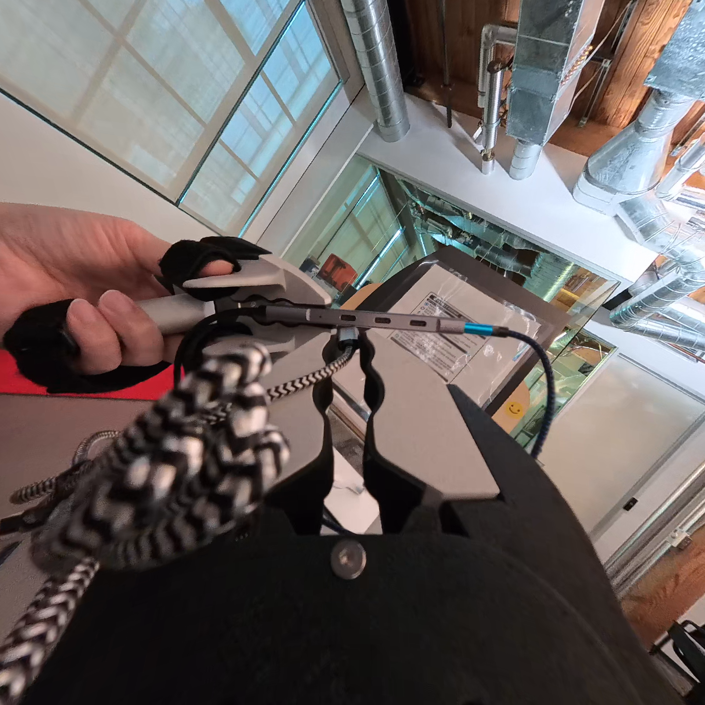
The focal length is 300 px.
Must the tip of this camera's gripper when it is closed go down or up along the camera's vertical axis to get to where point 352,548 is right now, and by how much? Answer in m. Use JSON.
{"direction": "down", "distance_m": 0.041}

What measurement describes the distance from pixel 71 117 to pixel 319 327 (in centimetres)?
297.3

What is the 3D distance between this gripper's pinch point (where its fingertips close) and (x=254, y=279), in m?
0.061

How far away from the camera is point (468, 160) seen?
284.2 cm

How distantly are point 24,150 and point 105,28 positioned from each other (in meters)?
0.910

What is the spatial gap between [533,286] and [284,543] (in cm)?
507.2

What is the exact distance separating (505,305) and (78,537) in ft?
1.790

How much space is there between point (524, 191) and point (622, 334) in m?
2.030

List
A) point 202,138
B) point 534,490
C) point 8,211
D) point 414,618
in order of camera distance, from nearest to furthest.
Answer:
point 414,618 < point 534,490 < point 8,211 < point 202,138

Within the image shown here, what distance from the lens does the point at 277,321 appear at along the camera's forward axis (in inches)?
6.47

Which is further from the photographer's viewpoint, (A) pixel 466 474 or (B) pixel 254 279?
(B) pixel 254 279

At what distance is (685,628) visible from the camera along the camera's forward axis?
159.7 cm

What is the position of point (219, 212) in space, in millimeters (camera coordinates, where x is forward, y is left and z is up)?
(3033, 1365, 1440)

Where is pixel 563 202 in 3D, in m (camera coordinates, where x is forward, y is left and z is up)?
(2.488, -1.774, 1.258)

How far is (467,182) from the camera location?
9.232 feet

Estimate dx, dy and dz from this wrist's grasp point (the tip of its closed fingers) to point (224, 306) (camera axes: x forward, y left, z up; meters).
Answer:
(0.060, 0.087, 0.025)

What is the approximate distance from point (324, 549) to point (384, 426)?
0.116ft

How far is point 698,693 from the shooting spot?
56.22 inches

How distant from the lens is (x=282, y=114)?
9.561 ft

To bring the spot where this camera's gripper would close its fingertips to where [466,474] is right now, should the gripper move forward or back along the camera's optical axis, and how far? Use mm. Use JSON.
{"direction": "back", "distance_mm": 77}

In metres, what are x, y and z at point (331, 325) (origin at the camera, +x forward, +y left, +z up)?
(0.162, 0.012, 0.015)

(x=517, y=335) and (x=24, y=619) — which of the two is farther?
(x=517, y=335)

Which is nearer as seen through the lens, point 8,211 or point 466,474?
point 466,474

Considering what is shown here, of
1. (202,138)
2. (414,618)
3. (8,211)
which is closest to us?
(414,618)

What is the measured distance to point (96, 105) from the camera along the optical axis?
198.8 cm

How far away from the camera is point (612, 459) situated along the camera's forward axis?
3228mm

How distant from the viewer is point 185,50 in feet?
7.043
